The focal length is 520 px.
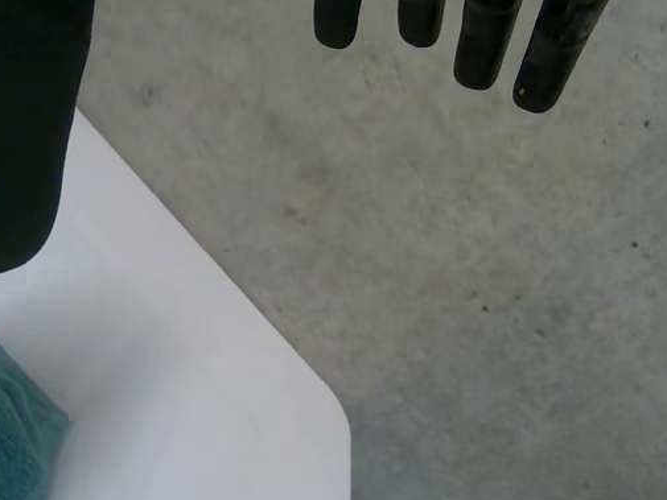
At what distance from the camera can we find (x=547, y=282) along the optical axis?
608mm

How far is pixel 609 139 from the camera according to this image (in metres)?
0.559

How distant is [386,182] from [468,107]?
118 mm

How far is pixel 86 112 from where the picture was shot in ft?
1.849

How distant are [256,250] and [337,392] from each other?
0.205 m

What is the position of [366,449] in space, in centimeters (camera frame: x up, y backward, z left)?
(-25.4, -67.7, -4.2)

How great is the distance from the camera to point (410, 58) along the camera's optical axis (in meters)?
0.540

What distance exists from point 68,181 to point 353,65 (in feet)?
1.010

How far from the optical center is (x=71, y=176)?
48.5 centimetres

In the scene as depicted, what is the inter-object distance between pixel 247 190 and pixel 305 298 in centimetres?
14.5

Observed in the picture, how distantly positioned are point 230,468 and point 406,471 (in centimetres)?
36.3

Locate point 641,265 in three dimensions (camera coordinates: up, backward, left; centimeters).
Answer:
(-1.8, -59.9, -34.9)

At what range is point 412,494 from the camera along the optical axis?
27.38 inches

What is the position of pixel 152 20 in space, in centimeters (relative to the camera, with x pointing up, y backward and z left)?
(24.5, -53.5, 19.2)

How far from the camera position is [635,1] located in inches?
20.42

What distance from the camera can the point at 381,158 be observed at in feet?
1.876

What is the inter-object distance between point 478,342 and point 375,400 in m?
0.146

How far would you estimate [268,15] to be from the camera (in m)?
0.531
